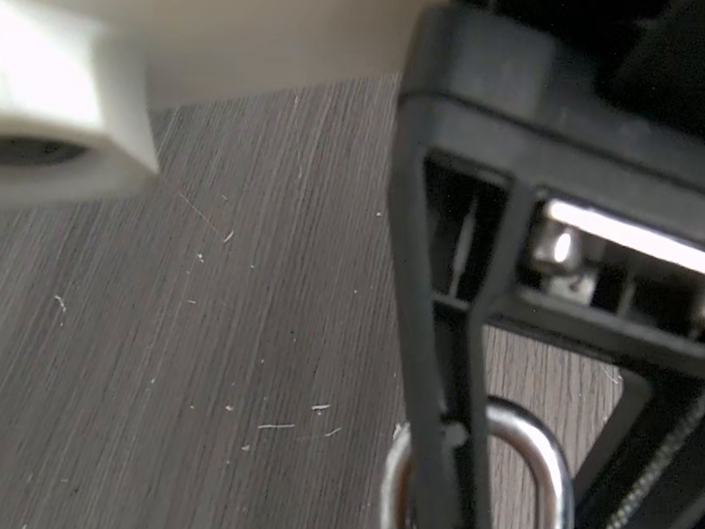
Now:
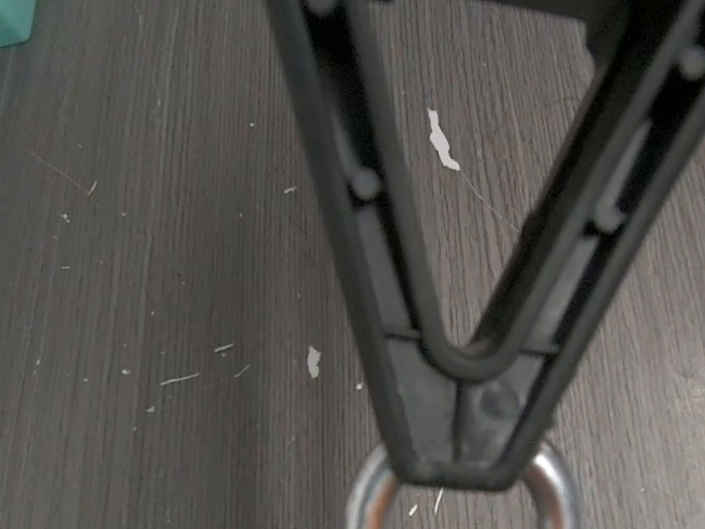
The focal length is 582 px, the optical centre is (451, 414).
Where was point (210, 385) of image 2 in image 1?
[302, 438]
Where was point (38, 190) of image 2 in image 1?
[180, 227]
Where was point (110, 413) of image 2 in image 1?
[208, 442]
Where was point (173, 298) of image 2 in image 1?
[283, 351]
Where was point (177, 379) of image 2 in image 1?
[273, 426]
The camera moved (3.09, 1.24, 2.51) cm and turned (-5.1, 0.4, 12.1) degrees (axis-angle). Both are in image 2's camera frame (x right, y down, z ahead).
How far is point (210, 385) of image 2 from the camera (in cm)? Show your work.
In image 1: (302, 438)
Lens distortion: small
Without the rotation = (302, 438) rotated by (5.1, -0.4, -12.1) degrees = (301, 418)
Parallax in x = 301 - 210 = 91 px
Pixels from centre = 301 - 451 = -150 px
Depth = (focal length * move right - pixels from centre * move ahead) / parallax = (582 * 3.09 - (-150) * 2.51) / 91 = (1798.38 - (-376.5)) / 91 = 2174.88 / 91 = 23.9 cm
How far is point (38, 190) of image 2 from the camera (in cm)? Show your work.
In image 1: (180, 227)
Lens distortion: small, but non-square pixels can throw off triangulation
Estimated depth ~ 28.0 cm
